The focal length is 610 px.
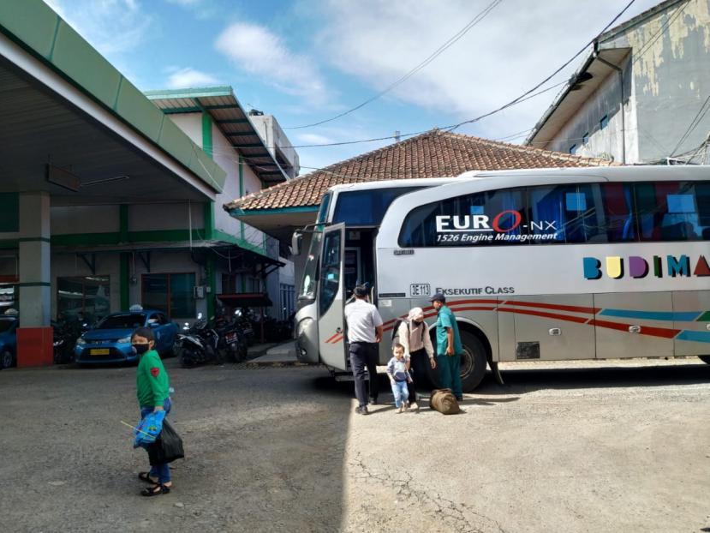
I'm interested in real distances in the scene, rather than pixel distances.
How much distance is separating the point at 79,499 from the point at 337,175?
46.6 feet

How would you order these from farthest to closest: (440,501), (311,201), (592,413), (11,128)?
(311,201), (11,128), (592,413), (440,501)

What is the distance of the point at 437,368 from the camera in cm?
925

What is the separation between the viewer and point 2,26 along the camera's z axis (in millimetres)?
8848

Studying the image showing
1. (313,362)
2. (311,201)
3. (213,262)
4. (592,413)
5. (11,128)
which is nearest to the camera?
(592,413)

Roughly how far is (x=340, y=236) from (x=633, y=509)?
594cm

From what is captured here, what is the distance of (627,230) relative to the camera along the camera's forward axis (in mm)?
10066

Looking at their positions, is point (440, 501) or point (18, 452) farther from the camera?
point (18, 452)

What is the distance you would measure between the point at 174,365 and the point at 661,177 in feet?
40.6

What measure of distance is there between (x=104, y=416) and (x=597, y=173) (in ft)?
27.8

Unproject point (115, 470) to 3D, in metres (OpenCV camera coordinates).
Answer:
(-2.30, 1.95, 5.87)

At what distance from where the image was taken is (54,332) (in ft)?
61.0

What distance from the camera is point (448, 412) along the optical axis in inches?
314

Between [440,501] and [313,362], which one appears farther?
[313,362]

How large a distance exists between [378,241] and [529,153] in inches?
417

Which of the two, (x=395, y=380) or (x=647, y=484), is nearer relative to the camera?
(x=647, y=484)

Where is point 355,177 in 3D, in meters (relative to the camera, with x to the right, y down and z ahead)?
(0.02, -2.57, 17.77)

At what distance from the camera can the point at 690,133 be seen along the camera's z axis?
18414 mm

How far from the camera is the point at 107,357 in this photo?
15933mm

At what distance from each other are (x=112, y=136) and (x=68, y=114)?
5.63ft

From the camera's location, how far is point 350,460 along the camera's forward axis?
20.0 ft

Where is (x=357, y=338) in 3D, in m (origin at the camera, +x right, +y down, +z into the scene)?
(0.03, 0.99, 8.38)

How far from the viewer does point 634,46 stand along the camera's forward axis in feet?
60.9
